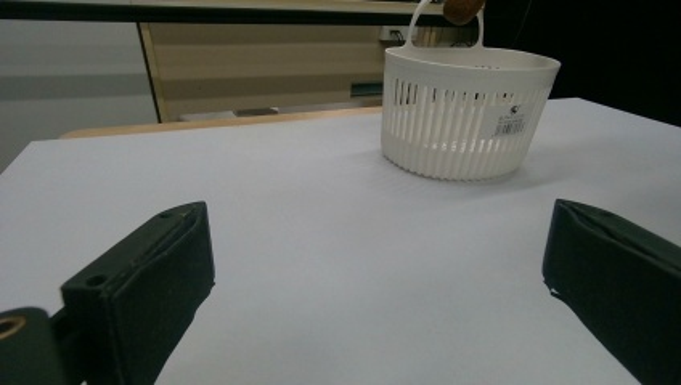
1. what is distance between the spot at column 289, row 324 and the spot at column 456, row 114
(in inches) Round it. Just the number.
8
2. Camera-to-spot at column 363, row 23 range in inches? Round it. Just the number.
45
3. How far away does the spot at column 52, row 111 sit from the point where this was shot in inches? Round it. Just the number.
45
